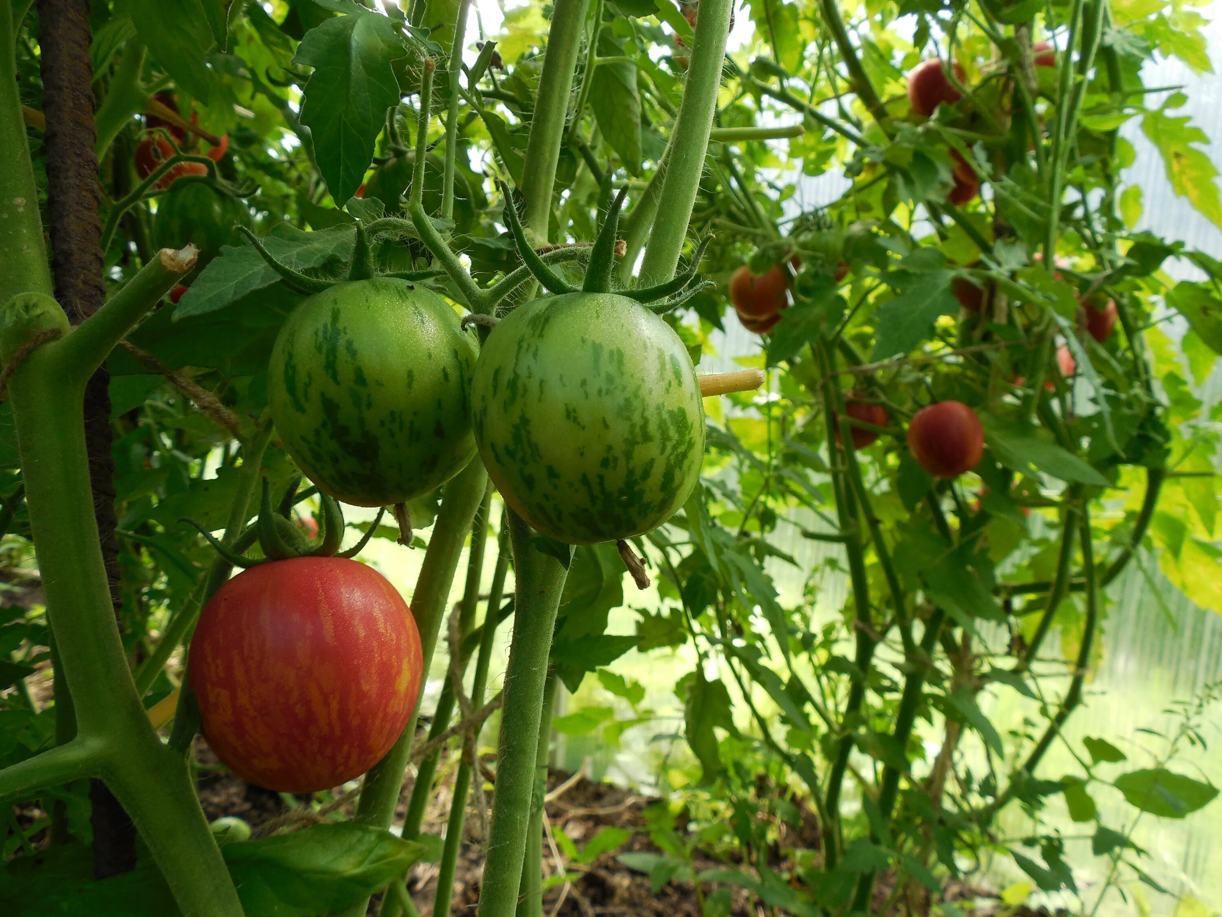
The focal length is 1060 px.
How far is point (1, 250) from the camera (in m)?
0.28
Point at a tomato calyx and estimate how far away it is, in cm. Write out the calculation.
Location: (289, 533)
Opposite edges: (181, 521), (379, 521)
Apparent size = 379 - 181 = 198 px
True size ≈ 6.1 cm
Depth = focal length × true size / apparent size = 1060 × 6.1 / 198 = 32.7 cm
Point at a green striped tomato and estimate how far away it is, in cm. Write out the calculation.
Location: (589, 417)
Opposite edges: (540, 300), (636, 534)
Apparent size = √((636 - 540)² + (534 - 300)²) = 253 px
True size ≈ 5.5 cm
Depth = focal length × true size / apparent size = 1060 × 5.5 / 253 = 23.0 cm
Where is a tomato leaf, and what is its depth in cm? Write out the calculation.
Location: (347, 93)
Opposite edges: (337, 201), (357, 12)
Apparent size = √((357 - 337)² + (201 - 12)²) = 190 px
True size ≈ 4.8 cm
Depth = focal length × true size / apparent size = 1060 × 4.8 / 190 = 26.8 cm
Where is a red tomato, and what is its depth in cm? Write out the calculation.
Location: (304, 673)
Opposite edges: (236, 773), (373, 570)
Apparent size = √((373 - 236)² + (773 - 570)²) = 245 px
True size ≈ 6.9 cm
Depth = focal length × true size / apparent size = 1060 × 6.9 / 245 = 29.9 cm
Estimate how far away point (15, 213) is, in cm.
28.5
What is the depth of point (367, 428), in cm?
25.0
